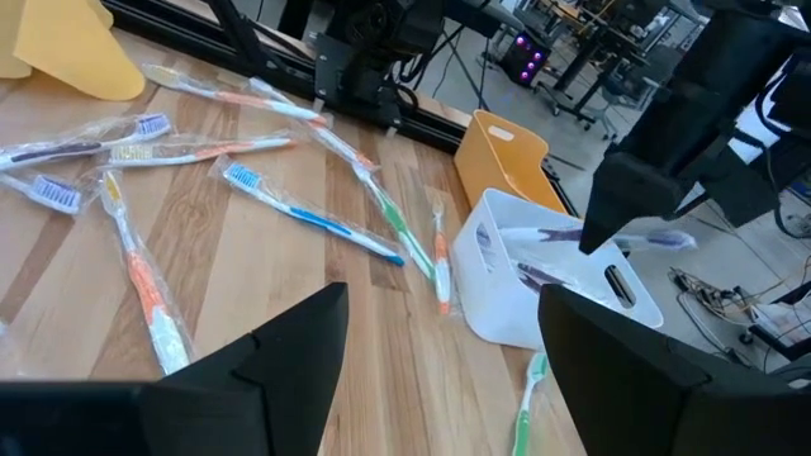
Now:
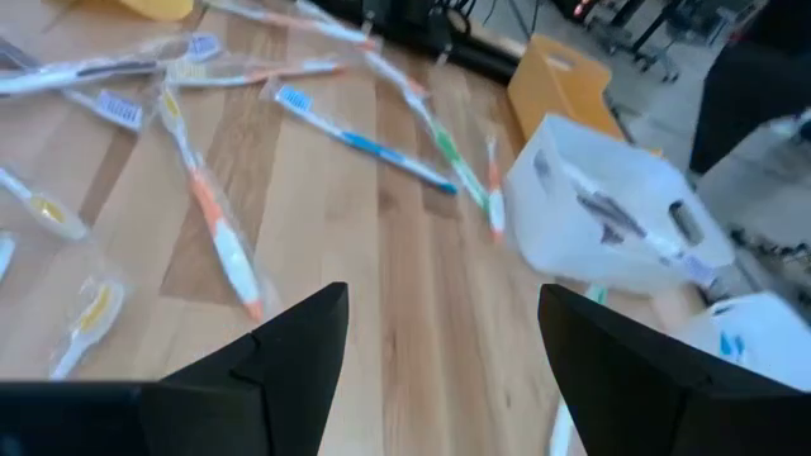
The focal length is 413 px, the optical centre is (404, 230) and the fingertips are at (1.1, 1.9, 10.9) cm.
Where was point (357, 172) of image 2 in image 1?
[305, 248]
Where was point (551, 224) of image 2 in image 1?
[493, 296]
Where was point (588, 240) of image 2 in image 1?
[527, 310]
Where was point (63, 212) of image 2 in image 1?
out of view
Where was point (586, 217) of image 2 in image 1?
[523, 290]
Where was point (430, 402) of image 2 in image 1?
out of view
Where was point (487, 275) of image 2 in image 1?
[433, 349]
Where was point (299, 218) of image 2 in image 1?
[242, 299]
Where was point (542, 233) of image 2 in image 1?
[486, 304]
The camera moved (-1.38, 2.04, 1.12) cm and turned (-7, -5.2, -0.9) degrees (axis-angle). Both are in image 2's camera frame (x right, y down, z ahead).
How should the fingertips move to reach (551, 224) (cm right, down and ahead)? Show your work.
Same point in image 1: (493, 296)
Lens distortion: small
Without the rotation = (493, 296) rotated by (7, 5.2, 0.9) degrees = (531, 248)
Parallax in y = 248 - 224 = 24 px
Pixels from centre = 248 - 230 = 18 px
Depth = (focal length * move down - pixels from centre * move ahead) / parallax = (413 * 2.04 - 18 * 1.12) / 24 = (842.52 - 20.16) / 24 = 822.36 / 24 = 34.3 cm
Right of the camera = (x - centre x) * depth / focal length = (551 - 404) * 34.3 / 413 = 12.2 cm
Down from the camera = (y - centre y) * depth / focal length = (224 - 230) * 34.3 / 413 = -0.5 cm
From the fingertips = (right, down, depth) - fingertips = (12.2, -0.5, 34.3) - (1.1, 1.9, 10.9) = (11.1, -2.4, 23.4) cm
Between the fingers? no
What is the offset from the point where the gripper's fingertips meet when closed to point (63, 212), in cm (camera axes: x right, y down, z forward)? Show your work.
Same point in image 1: out of view, so can't triangulate
Estimated depth ~ 22.2 cm
Right of the camera ~ -18.6 cm
Down from the camera ~ -1.0 cm
From the fingertips = (right, down, depth) - fingertips = (-18.6, -1.0, 22.2) - (1.1, 1.9, 10.9) = (-19.7, -2.9, 11.3) cm
Between the fingers? no
